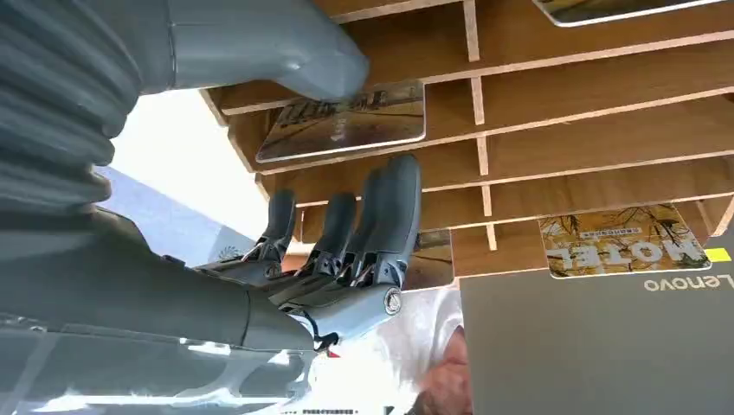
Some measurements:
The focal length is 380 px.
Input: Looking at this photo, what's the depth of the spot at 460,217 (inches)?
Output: 7.2 inches
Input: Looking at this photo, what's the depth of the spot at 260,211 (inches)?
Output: 18.1 inches
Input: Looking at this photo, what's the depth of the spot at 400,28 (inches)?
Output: 5.6 inches
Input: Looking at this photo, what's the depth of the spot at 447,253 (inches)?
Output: 6.9 inches
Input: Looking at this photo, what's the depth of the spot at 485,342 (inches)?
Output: 12.1 inches
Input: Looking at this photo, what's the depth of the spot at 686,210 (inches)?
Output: 7.0 inches
